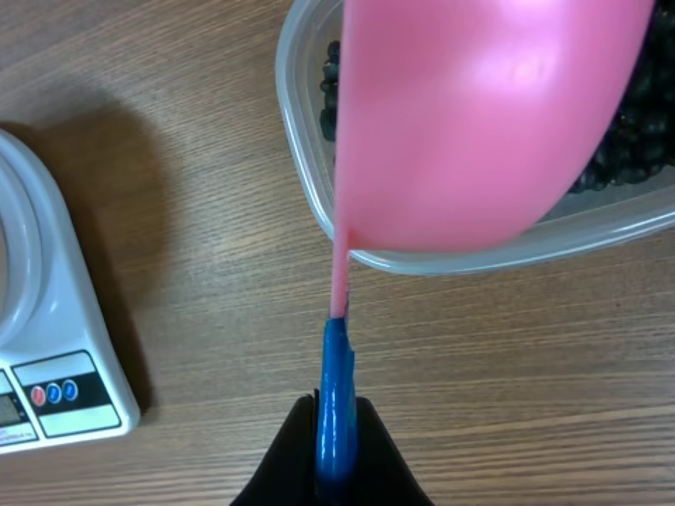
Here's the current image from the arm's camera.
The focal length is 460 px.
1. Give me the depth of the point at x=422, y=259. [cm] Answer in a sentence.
From the lens, the point at x=422, y=259 is about 16.3 cm away.
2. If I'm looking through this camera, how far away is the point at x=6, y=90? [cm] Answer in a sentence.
The depth of the point at x=6, y=90 is 28.6 cm.
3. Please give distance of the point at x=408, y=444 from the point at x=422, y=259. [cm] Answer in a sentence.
The point at x=408, y=444 and the point at x=422, y=259 sit about 14.0 cm from each other.
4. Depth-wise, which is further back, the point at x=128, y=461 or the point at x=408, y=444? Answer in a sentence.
Out of the point at x=128, y=461 and the point at x=408, y=444, the one further from the camera is the point at x=128, y=461.
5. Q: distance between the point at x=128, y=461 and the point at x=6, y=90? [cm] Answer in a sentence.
The estimated distance from the point at x=6, y=90 to the point at x=128, y=461 is 25.6 cm.
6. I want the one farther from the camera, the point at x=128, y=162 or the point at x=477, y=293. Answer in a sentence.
Ranking the point at x=128, y=162 and the point at x=477, y=293 by depth, the farther comes out as the point at x=128, y=162.
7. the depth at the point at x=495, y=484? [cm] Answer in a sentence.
From where the picture was taken, the point at x=495, y=484 is about 24.5 cm away.
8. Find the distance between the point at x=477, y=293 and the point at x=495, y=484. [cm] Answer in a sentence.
The point at x=477, y=293 and the point at x=495, y=484 sit about 10.6 cm from each other.
